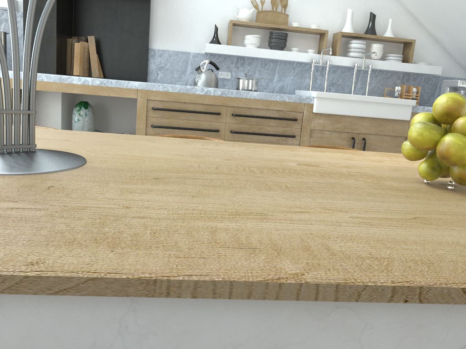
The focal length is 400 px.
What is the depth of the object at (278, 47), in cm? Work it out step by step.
Edge pixels: (268, 45), (285, 46)
Actual size ~ 19.9 cm
Apparent size = sqrt((285 - 268)**2 + (46 - 45)**2) = 17 px
Depth = focal length * actual size / apparent size = 400 * 19.9 / 17 = 468.2 cm
